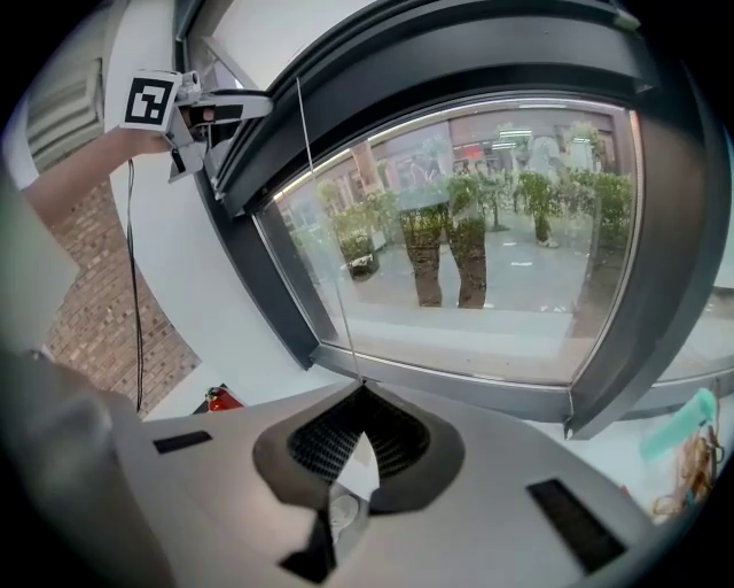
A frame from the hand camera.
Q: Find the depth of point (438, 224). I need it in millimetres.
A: Point (438, 224) sits 297 millimetres from the camera.
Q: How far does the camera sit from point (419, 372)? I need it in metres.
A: The distance between the lens and point (419, 372) is 0.467 metres.
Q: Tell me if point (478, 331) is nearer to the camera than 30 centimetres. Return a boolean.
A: false
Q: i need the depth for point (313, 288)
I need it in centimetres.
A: In camera coordinates, point (313, 288) has a depth of 63.0 centimetres.
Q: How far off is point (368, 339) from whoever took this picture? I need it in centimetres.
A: Point (368, 339) sits 62.7 centimetres from the camera.
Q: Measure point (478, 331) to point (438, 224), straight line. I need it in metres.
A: Straight-line distance, point (478, 331) to point (438, 224): 0.290 metres.
